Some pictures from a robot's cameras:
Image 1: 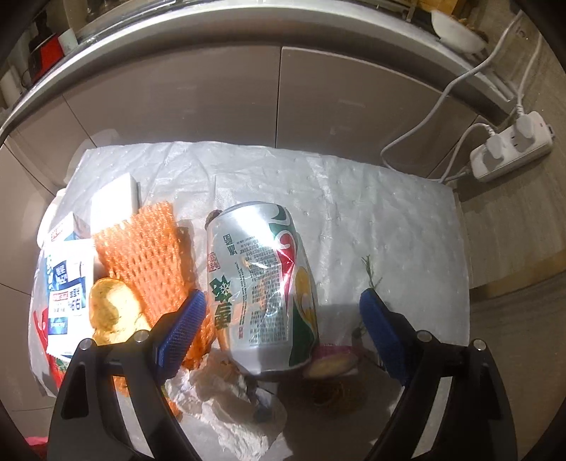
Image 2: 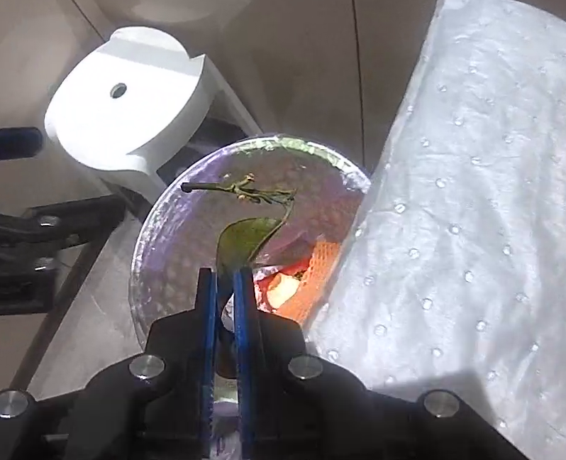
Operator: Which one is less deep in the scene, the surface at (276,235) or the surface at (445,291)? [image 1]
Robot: the surface at (276,235)
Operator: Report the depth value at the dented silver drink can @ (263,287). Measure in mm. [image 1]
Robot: 122 millimetres
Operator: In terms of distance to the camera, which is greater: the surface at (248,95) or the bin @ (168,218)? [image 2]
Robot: the surface at (248,95)
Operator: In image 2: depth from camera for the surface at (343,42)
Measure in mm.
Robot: 559 millimetres
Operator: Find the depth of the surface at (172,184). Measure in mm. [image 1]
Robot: 215 millimetres
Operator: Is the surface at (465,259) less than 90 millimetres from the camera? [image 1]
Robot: nope
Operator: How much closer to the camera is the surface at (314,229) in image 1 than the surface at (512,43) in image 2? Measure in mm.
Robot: 60 millimetres
